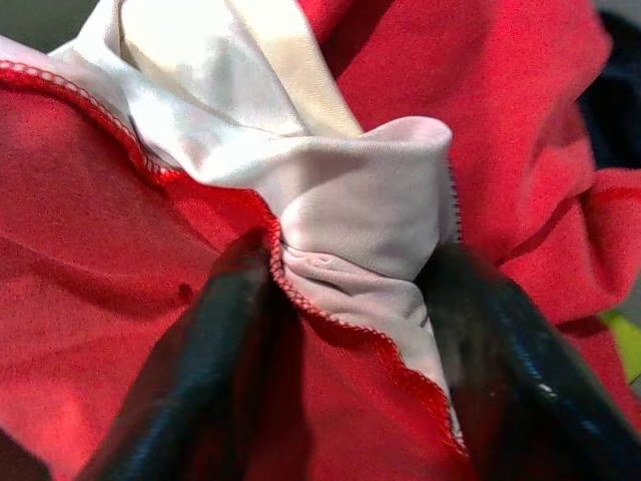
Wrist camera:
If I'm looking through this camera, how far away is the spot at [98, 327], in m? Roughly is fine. Roughly 0.09 m.
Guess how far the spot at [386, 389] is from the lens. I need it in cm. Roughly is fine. Roughly 8 cm.
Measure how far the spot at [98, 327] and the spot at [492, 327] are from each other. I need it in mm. Roughly 80 mm.
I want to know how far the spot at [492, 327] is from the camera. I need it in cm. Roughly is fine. Roughly 6 cm.
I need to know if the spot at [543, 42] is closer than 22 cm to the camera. Yes.
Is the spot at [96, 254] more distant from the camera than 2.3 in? Yes.
